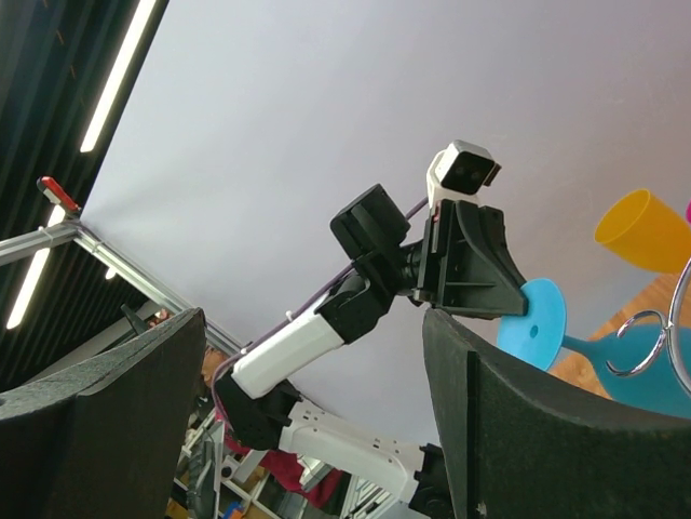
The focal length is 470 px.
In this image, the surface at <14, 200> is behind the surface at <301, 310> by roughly 191 centimeters.
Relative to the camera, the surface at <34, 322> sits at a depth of 366 centimeters.
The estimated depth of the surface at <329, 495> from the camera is 173 centimeters.
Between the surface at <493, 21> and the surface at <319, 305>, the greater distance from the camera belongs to the surface at <493, 21>.
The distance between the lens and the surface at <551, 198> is 78 centimeters.
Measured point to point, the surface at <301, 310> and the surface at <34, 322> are 396 centimeters apart.
